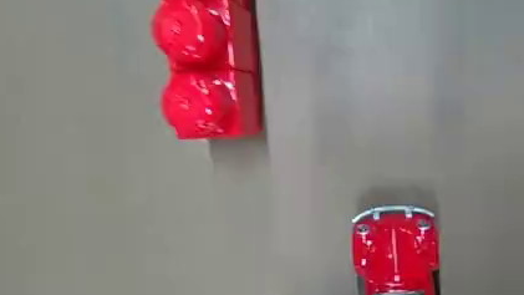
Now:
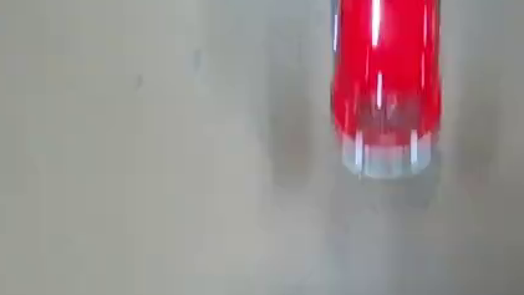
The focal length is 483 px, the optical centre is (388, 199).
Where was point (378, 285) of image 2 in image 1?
out of view
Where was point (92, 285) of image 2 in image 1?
out of view
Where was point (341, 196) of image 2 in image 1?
out of view
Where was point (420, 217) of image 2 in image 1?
out of view
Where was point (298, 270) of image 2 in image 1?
out of view
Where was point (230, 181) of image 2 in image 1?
out of view
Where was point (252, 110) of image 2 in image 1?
out of view
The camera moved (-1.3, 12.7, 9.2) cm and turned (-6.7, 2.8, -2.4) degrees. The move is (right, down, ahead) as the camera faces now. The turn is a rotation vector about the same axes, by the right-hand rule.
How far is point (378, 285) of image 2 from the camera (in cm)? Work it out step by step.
Same point in image 1: out of view, so can't triangulate
Depth: about 23.2 cm
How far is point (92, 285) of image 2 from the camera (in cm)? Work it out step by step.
Same point in image 1: out of view, so can't triangulate
Depth: about 22.8 cm
